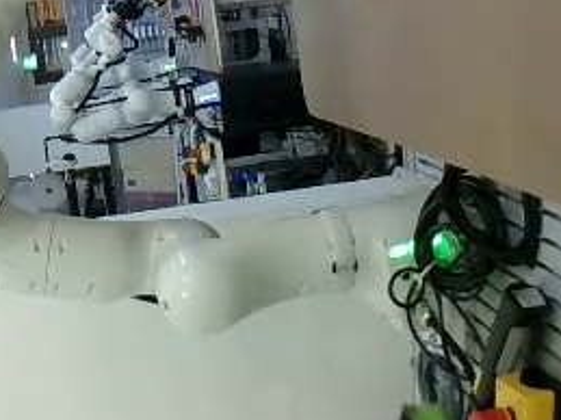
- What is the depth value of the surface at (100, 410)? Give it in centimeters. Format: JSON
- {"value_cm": 214.3}
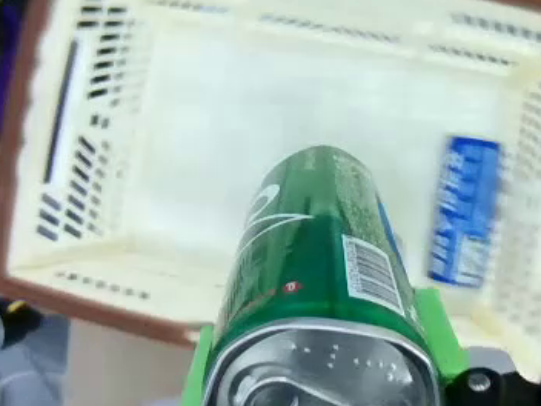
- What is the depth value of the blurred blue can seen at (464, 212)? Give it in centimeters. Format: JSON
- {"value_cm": 46.2}
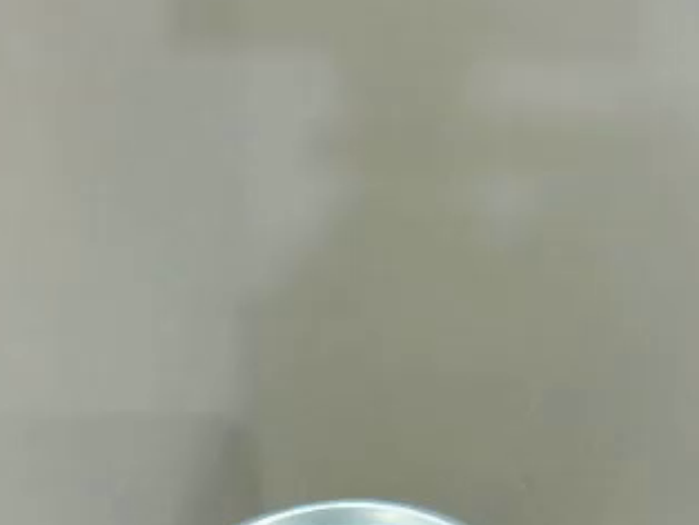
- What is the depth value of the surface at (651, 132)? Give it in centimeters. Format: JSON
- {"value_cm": 14.3}
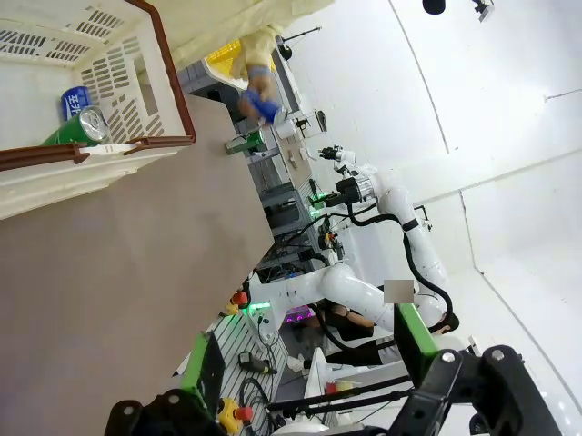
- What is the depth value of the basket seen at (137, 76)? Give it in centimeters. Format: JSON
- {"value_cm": 45.3}
